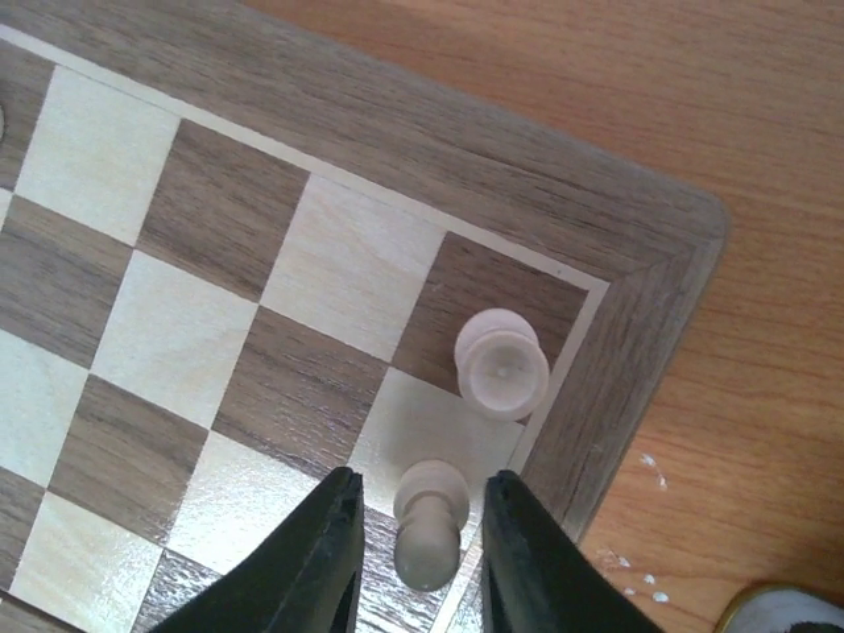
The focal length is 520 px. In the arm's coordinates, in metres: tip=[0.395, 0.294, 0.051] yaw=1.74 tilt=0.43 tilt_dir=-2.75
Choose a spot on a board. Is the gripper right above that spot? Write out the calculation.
Board: at (235, 302)
Going straight down, the gripper lands at: (429, 489)
Offset right in the image ≈ -0.043 m
Offset up in the image ≈ 0.035 m
Image right, in the arm's axes = (cos(yaw), sin(yaw)) = (cos(1.74), sin(1.74)) = (-0.168, 0.986)
Image up, in the arm's axes = (-sin(yaw), cos(yaw)) = (-0.986, -0.168)
Move = offset right · image right + offset up · image up = -0.043 · (-0.168, 0.986) + 0.035 · (-0.986, -0.168) = (-0.027, -0.048) m
Target = tip + move = (0.395, 0.294) + (-0.027, -0.048) = (0.368, 0.246) m
Distance to move = √((-0.027)² + (-0.048)²) = 0.055 m
Lined up (within 0.02 m)? 0.055 ≥ 0.02, so no
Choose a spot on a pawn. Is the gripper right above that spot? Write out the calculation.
Pawn: at (499, 359)
Going straight down, the gripper lands at: (429, 489)
Offset right in the image ≈ 0.012 m
Offset up in the image ≈ 0.027 m
Image right, in the arm's axes = (cos(yaw), sin(yaw)) = (cos(1.74), sin(1.74)) = (-0.168, 0.986)
Image up, in the arm's axes = (-sin(yaw), cos(yaw)) = (-0.986, -0.168)
Move = offset right · image right + offset up · image up = 0.012 · (-0.168, 0.986) + 0.027 · (-0.986, -0.168) = (-0.029, 0.007) m
Target = tip + move = (0.395, 0.294) + (-0.029, 0.007) = (0.366, 0.301) m
Distance to move = √((-0.029)² + 0.007²) = 0.030 m
Lined up (within 0.02 m)? 0.030 ≥ 0.02, so no
